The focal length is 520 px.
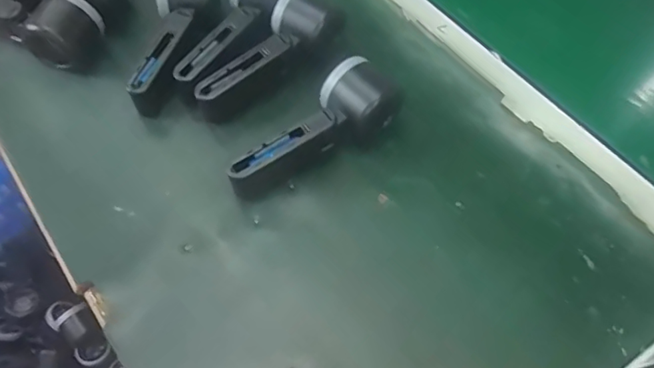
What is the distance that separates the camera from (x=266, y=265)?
1.381 feet

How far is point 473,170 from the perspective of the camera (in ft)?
1.53

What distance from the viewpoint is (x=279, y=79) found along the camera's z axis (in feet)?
1.65

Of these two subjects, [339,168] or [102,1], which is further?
[102,1]

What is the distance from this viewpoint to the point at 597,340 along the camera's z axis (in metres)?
0.40

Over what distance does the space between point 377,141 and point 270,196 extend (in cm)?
10.9

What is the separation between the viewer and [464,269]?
42.7cm

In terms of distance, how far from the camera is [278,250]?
42.8 centimetres

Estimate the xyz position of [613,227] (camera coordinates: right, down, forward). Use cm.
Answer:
(24.1, 3.7, 44.1)

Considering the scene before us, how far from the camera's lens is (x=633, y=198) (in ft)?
1.48

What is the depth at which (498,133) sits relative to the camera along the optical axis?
18.85 inches

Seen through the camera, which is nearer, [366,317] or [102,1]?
[366,317]

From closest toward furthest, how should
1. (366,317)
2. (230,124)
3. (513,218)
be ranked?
1. (366,317)
2. (513,218)
3. (230,124)

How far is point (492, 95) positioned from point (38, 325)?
0.85m

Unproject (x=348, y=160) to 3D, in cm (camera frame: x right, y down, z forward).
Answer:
(1.9, -2.1, 46.8)

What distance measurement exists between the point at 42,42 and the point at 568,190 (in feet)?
1.59

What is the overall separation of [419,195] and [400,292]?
0.09 meters

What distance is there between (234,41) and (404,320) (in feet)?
0.97

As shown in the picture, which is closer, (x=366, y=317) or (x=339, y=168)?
(x=366, y=317)

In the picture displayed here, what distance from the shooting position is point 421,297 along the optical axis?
415 millimetres

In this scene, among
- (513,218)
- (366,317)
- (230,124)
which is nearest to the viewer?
(366,317)

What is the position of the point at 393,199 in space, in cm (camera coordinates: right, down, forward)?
(5.8, 1.3, 45.7)

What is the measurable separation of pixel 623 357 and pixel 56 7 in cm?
55.9
